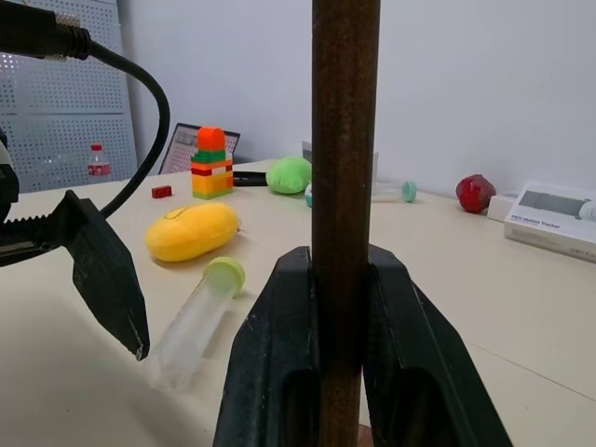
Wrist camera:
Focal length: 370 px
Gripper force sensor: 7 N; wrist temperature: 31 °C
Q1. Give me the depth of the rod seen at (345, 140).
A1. approx. 0.071 meters

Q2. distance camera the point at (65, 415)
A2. approx. 0.201 meters

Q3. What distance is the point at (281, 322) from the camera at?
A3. approx. 0.065 meters

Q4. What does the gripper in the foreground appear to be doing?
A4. Holding a brown rod upright

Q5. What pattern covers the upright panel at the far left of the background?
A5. Rows of small holes

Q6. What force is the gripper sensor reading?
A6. The gripper force sensor reads 7 N.

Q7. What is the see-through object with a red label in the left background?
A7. A plastic bottle

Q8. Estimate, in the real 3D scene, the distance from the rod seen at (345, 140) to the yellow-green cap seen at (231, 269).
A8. approx. 0.261 meters

